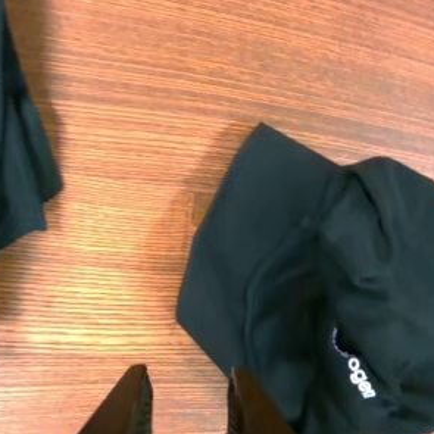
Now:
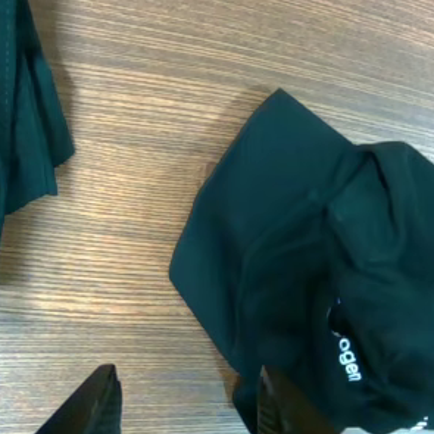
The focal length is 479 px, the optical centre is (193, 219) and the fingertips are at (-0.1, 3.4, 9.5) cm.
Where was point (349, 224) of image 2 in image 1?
[341, 243]
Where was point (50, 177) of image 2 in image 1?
[39, 212]
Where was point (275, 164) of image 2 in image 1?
[262, 192]
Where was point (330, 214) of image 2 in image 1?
[322, 236]
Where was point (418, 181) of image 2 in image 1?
[405, 194]
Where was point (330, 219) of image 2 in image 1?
[323, 242]
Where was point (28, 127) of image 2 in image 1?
[16, 165]
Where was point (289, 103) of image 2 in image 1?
[275, 134]
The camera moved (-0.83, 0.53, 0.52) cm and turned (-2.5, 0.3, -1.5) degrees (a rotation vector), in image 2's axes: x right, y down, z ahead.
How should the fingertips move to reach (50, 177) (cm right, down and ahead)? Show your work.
In image 1: (39, 212)
Lens distortion: small
Without the rotation = (39, 212) rotated by (2.5, -0.3, 1.5) degrees = (36, 187)
Disparity in x = 36 − 50 = -14 px
Pixels from centre = 36 − 193 = -157 px
Depth = (focal length × move right − pixels from centre × move ahead) / disparity = (479 × (-0.83) − (-157) × 0.52) / (-14) = (-397.57 − (-81.64)) / (-14) = -315.93 / (-14) = 22.6 cm
Right of the camera = (x − centre x) × depth / focal length = (50 − 193) × 22.6 / 479 = -6.7 cm
Down from the camera = (y − centre y) × depth / focal length = (177 − 219) × 22.6 / 479 = -2.0 cm
Offset = (right, down, depth) − fingertips = (-6.7, -2.0, 22.6) − (-0.1, 3.4, 9.5) = (-6.6, -5.4, 13.1) cm
Would the fingertips close on that exact spot? no
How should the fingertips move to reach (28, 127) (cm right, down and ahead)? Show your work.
In image 1: (16, 165)
Lens distortion: small
Without the rotation = (16, 165) rotated by (2.5, -0.3, 1.5) degrees = (14, 139)
Disparity in x = 14 − 28 = -14 px
Pixels from centre = 14 − 193 = -179 px
Depth = (focal length × move right − pixels from centre × move ahead) / disparity = (479 × (-0.83) − (-179) × 0.52) / (-14) = (-397.57 − (-93.08)) / (-14) = -304.49 / (-14) = 21.7 cm
Right of the camera = (x − centre x) × depth / focal length = (28 − 193) × 21.7 / 479 = -7.5 cm
Down from the camera = (y − centre y) × depth / focal length = (127 − 219) × 21.7 / 479 = -4.2 cm
Offset = (right, down, depth) − fingertips = (-7.5, -4.2, 21.7) − (-0.1, 3.4, 9.5) = (-7.4, -7.6, 12.2) cm
Would the fingertips close on that exact spot? no
